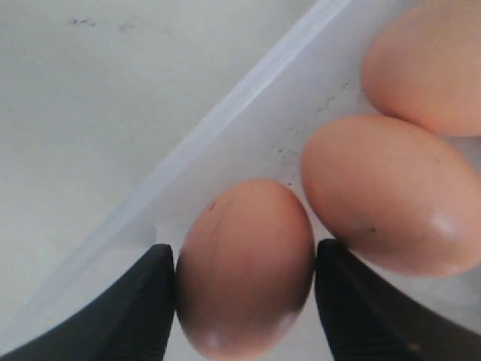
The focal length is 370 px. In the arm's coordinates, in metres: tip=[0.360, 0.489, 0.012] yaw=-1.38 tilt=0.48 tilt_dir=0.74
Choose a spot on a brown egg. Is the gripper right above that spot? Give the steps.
Brown egg: at (246, 263)
Where the gripper would land: (243, 269)
Offset right in the image ≈ 0.005 m
Offset up in the image ≈ 0.006 m
Image right, in the arm's axes = (cos(yaw), sin(yaw)) = (cos(-1.38), sin(-1.38)) = (0.190, -0.982)
Image up, in the arm's axes = (-sin(yaw), cos(yaw)) = (0.982, 0.190)
Move = offset right × image right + offset up × image up = 0.005 × (0.190, -0.982) + 0.006 × (0.982, 0.190) = (0.007, -0.004) m
Goal = tip + move = (0.360, 0.489) + (0.007, -0.004) = (0.367, 0.485) m
Distance to move = √(0.007² + (-0.004)²) = 0.008 m
Lined up (within 0.02 m)? 0.008 < 0.02, so yes
